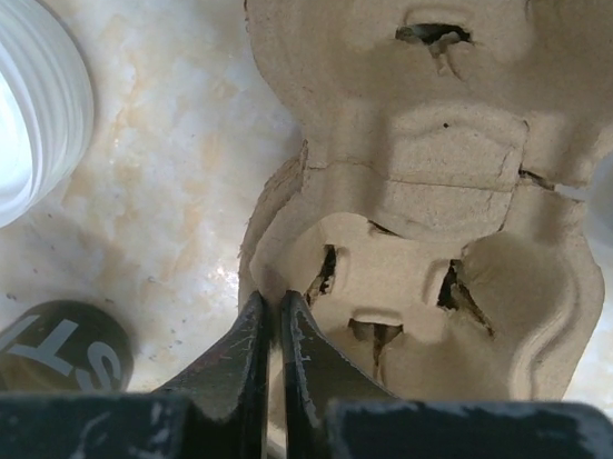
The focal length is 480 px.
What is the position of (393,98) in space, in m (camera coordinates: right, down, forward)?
(0.020, -0.030, 0.112)

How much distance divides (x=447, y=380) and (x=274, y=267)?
0.224 feet

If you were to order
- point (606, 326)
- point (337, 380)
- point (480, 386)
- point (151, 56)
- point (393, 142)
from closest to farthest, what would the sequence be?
point (337, 380)
point (393, 142)
point (480, 386)
point (151, 56)
point (606, 326)

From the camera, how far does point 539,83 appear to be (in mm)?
117

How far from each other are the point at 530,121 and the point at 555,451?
97 millimetres

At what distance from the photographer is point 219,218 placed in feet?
0.735

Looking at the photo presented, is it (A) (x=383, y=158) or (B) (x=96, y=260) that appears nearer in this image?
(A) (x=383, y=158)

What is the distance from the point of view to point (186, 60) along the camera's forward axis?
19.5 cm

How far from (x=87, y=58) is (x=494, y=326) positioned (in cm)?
18.7

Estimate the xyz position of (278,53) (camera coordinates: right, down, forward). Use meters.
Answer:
(-0.006, -0.038, 0.105)

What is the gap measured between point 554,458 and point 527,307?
0.366 ft

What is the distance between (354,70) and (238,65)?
9.4 cm

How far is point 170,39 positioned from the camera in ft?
0.631

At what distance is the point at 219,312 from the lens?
24.8 cm

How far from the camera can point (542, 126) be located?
0.371 ft

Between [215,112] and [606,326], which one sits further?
[606,326]

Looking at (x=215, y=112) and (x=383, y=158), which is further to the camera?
(x=215, y=112)

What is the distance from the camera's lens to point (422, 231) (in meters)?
0.121

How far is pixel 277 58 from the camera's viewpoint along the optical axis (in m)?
0.106

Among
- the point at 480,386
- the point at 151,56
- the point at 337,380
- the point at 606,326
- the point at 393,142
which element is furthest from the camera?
the point at 606,326

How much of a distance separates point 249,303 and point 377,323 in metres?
0.053

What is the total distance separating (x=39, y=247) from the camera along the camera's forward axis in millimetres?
239

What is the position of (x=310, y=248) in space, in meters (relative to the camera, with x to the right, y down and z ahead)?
(0.001, 0.005, 0.137)
